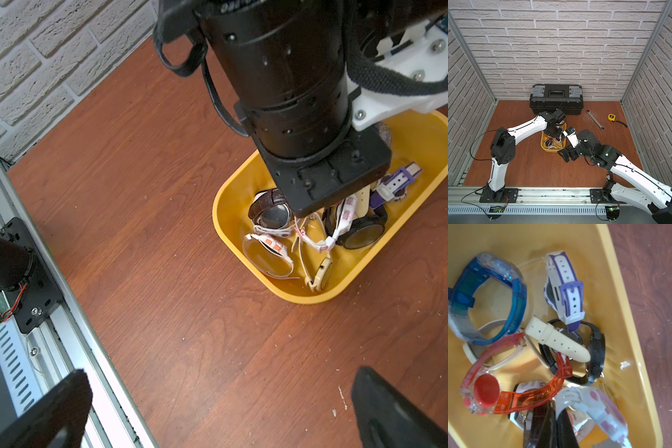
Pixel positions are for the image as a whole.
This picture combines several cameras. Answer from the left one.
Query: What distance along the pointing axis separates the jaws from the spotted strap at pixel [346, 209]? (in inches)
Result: 7.6 in
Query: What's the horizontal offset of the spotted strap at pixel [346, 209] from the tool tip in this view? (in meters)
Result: 0.123 m to the right
